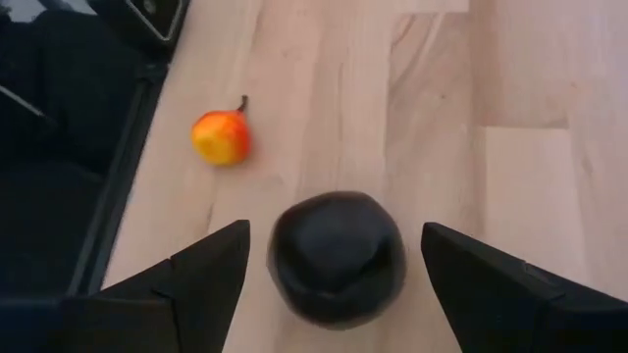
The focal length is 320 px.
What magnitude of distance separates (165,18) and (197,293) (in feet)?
0.67

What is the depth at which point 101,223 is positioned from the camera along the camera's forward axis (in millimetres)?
189

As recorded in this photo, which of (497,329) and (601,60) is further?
(601,60)

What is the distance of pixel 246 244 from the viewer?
104 millimetres

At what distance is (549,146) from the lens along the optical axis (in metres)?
0.16

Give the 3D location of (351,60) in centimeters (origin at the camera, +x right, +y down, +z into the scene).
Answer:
(2.5, -7.4, 19.7)

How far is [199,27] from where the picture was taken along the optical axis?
22.8 cm

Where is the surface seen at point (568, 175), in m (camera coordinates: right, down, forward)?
(0.126, -0.002, 0.155)

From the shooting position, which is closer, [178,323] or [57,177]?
[178,323]

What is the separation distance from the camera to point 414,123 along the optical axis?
177 millimetres

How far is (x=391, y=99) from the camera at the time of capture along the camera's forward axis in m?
0.18

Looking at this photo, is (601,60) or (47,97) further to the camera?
(47,97)

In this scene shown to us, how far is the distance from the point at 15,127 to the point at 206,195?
0.16 metres

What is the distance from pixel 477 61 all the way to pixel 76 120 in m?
0.26

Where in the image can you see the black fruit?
[337,253]

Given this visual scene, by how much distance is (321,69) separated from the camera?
0.652ft

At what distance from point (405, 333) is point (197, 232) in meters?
0.12

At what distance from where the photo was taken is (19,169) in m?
0.21
